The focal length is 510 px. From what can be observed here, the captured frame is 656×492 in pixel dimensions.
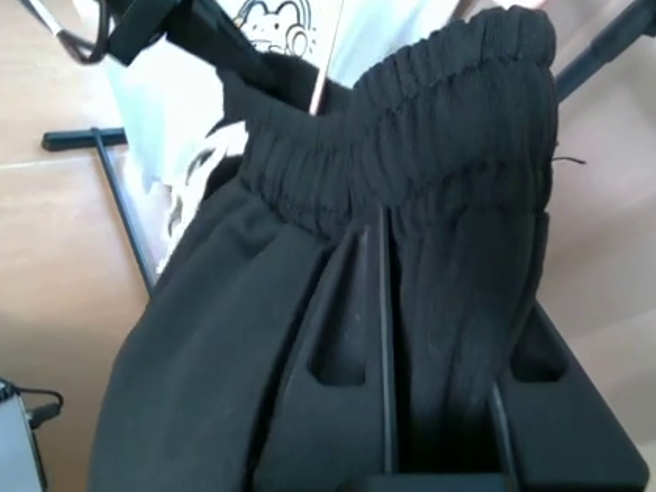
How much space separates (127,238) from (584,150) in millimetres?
1110

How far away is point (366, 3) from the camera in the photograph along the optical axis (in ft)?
2.407

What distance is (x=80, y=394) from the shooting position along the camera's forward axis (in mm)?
1151

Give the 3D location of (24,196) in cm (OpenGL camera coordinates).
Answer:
(-72.2, 12.0, -127.3)

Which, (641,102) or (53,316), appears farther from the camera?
(53,316)

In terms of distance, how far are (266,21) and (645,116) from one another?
0.546 metres

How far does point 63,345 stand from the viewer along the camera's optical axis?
3.856 feet

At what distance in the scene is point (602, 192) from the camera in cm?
61.2

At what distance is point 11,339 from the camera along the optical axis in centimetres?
114.1

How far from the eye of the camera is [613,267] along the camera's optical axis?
617 mm

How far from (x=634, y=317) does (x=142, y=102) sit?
883 millimetres

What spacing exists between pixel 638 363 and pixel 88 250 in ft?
3.928

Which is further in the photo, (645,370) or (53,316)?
(53,316)

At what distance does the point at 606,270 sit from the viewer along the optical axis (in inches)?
24.62

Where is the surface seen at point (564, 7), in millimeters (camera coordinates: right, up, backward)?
(296, 300, -596)

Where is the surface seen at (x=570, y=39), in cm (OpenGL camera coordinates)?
(30.5, 25.9, -59.7)

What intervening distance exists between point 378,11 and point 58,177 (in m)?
0.966

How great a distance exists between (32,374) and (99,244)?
0.333 m

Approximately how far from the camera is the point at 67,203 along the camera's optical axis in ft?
4.296

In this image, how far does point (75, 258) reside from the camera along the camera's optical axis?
126.2 cm
